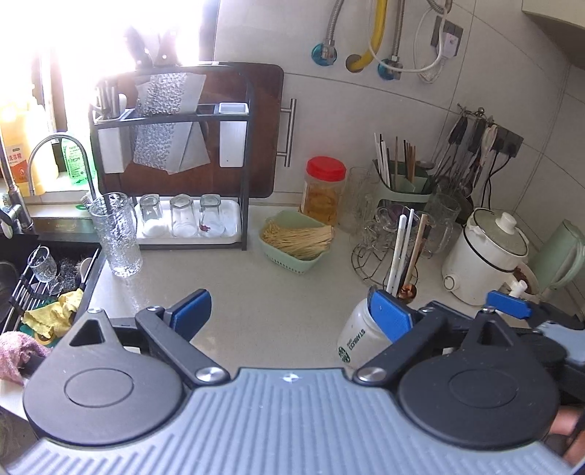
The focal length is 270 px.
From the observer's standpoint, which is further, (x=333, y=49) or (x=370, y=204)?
(x=370, y=204)

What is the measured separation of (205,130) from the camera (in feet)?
1.488

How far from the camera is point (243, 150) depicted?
472 millimetres

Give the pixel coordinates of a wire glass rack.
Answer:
[384, 248]

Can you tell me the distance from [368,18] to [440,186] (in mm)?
494

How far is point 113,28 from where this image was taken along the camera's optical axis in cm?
26.8

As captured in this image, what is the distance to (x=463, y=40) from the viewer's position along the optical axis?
493mm

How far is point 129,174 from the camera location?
0.527 meters

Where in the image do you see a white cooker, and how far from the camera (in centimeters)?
(482,255), 49.2 centimeters

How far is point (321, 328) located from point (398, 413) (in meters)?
0.462

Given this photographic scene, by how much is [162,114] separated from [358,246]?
1.736 feet

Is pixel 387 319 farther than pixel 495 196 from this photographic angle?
No

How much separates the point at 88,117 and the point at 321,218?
56.1 centimetres

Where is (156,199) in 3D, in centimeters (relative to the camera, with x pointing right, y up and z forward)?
(-30.6, 7.1, 56.6)

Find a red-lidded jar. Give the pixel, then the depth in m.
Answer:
[323,190], 0.637 m

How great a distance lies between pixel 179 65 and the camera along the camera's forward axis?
1.136ft

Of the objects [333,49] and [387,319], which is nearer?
[387,319]

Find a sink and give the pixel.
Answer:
(36, 277)

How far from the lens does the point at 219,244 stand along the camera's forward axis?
59.2cm

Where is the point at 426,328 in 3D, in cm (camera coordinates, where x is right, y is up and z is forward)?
(4.5, -3.3, 8.0)

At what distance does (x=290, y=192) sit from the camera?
2.433 ft

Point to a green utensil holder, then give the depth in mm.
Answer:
[402, 182], 684 mm
